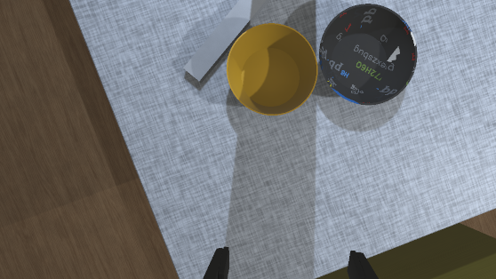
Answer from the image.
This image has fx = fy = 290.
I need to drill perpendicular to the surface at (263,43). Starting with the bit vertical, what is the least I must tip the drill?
69 deg
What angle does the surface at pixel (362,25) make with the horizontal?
50 deg
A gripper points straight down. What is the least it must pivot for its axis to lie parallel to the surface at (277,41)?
19 deg
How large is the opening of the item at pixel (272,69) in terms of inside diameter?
11 cm
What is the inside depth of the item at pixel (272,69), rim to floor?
5 cm
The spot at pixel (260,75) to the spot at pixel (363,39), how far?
15 cm
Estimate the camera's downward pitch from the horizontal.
88 deg
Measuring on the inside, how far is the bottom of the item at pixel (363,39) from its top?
3 cm
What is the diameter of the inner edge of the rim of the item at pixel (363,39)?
12 cm
